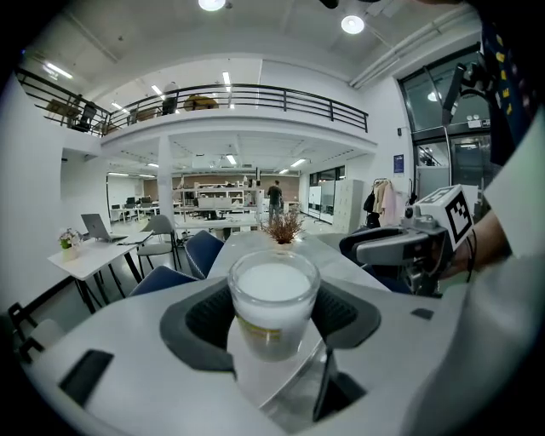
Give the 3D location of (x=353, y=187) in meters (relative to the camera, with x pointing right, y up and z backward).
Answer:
(2.474, 0.840, -3.456)

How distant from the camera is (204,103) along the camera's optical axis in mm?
2282

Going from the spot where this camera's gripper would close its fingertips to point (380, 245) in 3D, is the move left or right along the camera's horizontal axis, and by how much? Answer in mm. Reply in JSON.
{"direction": "right", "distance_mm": 117}

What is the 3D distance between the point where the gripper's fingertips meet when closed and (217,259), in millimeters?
604

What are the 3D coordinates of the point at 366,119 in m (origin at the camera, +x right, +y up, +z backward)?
(2.902, 2.943, -2.854)

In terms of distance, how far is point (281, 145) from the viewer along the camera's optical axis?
365.4 cm

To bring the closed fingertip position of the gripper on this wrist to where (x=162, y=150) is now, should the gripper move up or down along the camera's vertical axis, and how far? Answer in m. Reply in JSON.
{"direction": "up", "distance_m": 1.426}

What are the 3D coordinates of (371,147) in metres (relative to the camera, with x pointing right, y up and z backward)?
(2.794, 1.901, -2.818)

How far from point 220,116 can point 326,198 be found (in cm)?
482.8

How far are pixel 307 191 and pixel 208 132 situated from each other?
470.6 centimetres

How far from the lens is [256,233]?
1.03m

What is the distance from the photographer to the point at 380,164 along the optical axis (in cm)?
278.2

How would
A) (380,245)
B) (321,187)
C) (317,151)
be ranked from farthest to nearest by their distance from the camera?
(321,187), (317,151), (380,245)

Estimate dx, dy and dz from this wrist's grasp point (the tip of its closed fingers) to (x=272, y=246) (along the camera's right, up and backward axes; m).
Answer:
(-0.001, -0.140, -0.679)

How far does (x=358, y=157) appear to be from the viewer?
3548mm

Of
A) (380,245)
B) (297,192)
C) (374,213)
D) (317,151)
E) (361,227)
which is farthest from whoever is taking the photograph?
(297,192)

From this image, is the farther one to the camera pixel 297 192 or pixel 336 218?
pixel 297 192

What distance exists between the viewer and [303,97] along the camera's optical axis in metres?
2.49

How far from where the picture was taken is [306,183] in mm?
5781

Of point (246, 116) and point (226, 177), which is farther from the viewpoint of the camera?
point (226, 177)

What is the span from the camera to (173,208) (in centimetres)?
245.1

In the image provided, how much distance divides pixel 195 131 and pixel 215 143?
4.462ft

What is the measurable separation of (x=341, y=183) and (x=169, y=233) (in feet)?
15.13

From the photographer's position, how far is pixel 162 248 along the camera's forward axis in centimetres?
127.9

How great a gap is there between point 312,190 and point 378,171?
311.5 centimetres

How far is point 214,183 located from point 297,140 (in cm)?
455.0

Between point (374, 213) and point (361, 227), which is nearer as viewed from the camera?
point (374, 213)
